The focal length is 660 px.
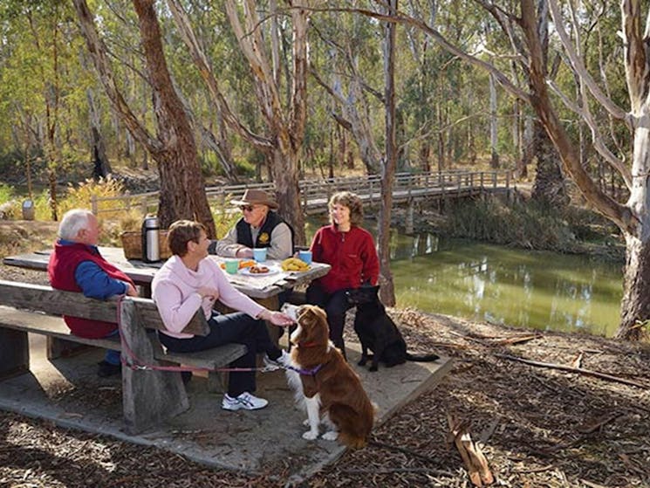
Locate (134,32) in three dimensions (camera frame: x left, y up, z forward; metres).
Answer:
(6.98, 7.75, 24.30)

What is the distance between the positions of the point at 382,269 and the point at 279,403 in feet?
18.8

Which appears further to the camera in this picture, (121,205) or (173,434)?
(121,205)

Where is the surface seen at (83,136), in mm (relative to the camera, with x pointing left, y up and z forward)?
(14368, 6380, 39375)

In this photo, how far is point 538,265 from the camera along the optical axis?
17109 millimetres

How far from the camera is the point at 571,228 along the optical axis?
771 inches

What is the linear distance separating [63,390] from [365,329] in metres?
1.87

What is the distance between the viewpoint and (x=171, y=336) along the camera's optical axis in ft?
11.2

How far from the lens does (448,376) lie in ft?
14.6

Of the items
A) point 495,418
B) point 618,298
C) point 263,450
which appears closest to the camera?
point 263,450

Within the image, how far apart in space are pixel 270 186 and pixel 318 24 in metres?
5.40

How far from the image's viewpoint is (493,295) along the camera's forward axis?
551 inches

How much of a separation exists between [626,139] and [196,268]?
18.8 metres

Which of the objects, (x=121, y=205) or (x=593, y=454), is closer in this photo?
(x=593, y=454)

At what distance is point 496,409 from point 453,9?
24.5m

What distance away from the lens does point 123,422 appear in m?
3.50

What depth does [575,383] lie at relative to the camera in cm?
443

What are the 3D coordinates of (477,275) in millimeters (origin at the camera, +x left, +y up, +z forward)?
(-3717, -765, 16125)

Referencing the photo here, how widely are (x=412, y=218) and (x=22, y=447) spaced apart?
1952 cm

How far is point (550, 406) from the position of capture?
4035 mm

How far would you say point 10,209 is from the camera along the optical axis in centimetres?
1423

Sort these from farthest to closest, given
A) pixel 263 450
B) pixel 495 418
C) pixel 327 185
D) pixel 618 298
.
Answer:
pixel 327 185, pixel 618 298, pixel 495 418, pixel 263 450
